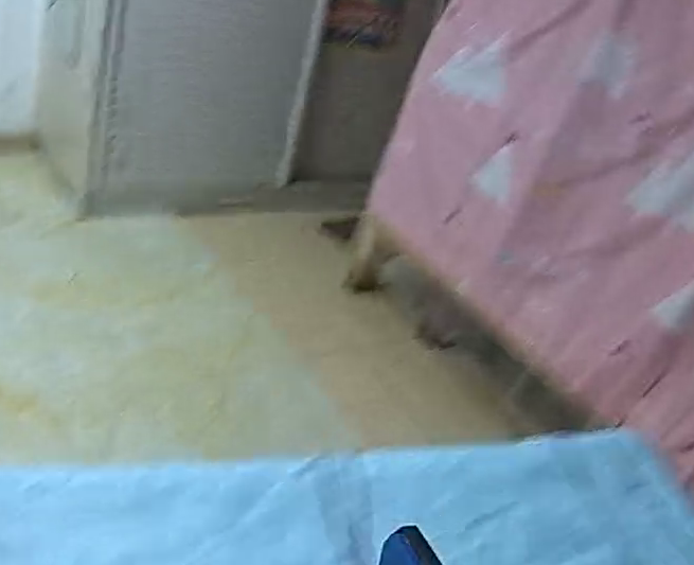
Q1. Compared with point x=60, y=151, is point x=625, y=66 farther from the camera? Write 1 for yes and 0 for no.
A1. 0

Q2. What is the distance between point x=252, y=516 and point x=640, y=280, measured point to point in meters?
A2. 1.3

Q3. Which is at a greater distance from the camera, point x=153, y=484 or point x=483, y=354?
A3. point x=483, y=354

Q4. Point x=640, y=280 vs point x=252, y=516: how much deeper into the scene is the first in meters?
A4. 1.1

Q5. Give the depth of point x=322, y=157 relative to the camera. [meters]
A5. 2.5

Q6. In the actual world, point x=153, y=484 is how far from point x=322, y=157 in meters?
A6. 2.3

Q7. How far is point x=60, y=151 away from point x=483, y=354 in meters?
A7. 1.5

